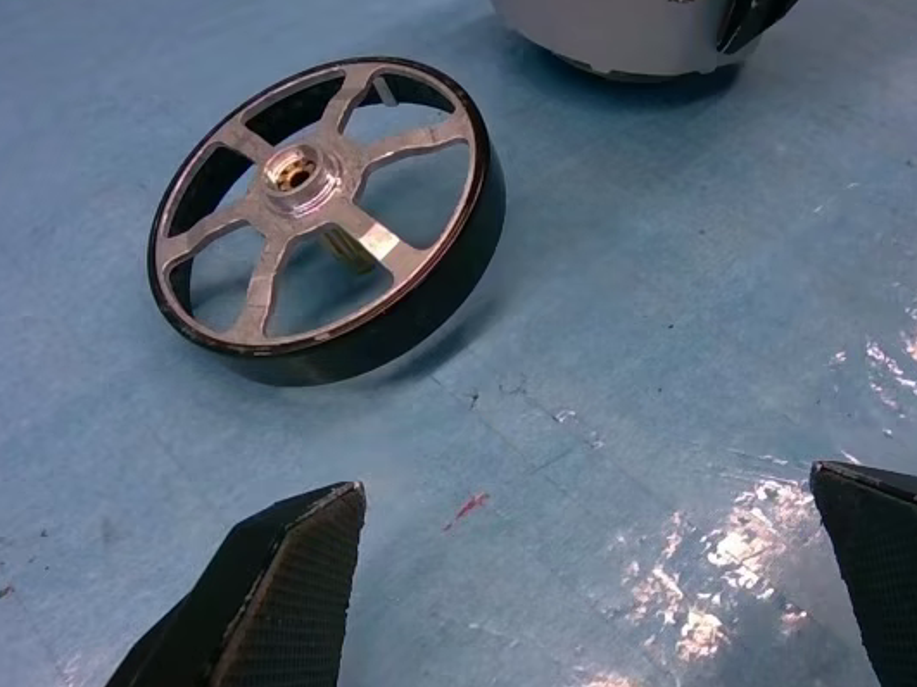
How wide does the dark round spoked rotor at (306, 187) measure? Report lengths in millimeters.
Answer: 76
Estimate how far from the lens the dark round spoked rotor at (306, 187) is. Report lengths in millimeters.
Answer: 135
